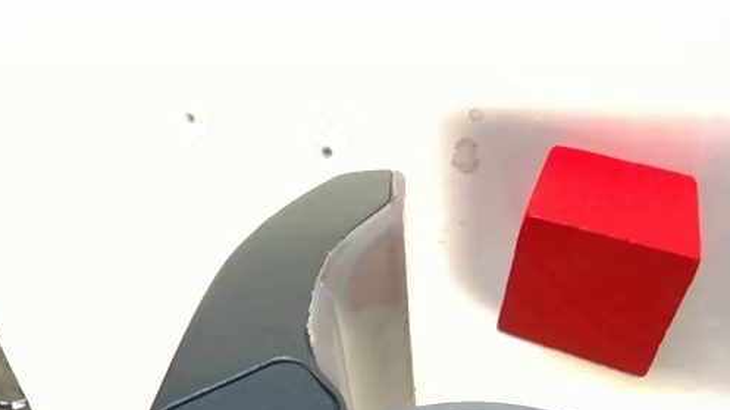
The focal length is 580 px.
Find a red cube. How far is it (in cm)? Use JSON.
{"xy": [605, 257], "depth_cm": 13.6}
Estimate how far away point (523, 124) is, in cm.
16.9
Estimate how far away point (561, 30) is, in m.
0.151
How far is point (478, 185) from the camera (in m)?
0.186
